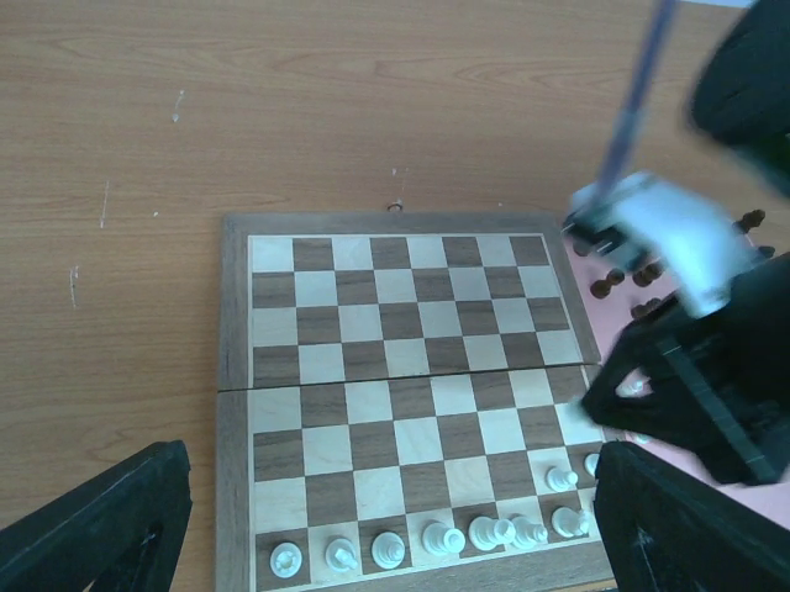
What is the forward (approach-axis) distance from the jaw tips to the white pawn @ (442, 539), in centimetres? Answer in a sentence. The along-axis distance from the fingertips to the white pawn @ (442, 539) works out to 11.9cm.
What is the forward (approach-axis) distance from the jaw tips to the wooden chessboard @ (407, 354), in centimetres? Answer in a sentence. The along-axis distance from the fingertips to the wooden chessboard @ (407, 354) works out to 23.0cm.
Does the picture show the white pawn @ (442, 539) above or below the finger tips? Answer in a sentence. The white pawn @ (442, 539) appears below the finger tips in the picture.
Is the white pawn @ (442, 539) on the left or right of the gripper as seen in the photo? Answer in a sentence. With respect to the fingers, the white pawn @ (442, 539) is located on the right.
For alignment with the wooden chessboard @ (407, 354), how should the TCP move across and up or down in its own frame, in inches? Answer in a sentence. To line the gripper up with the wooden chessboard @ (407, 354) in its own frame, it should move 0.4in right and 4.5in down.
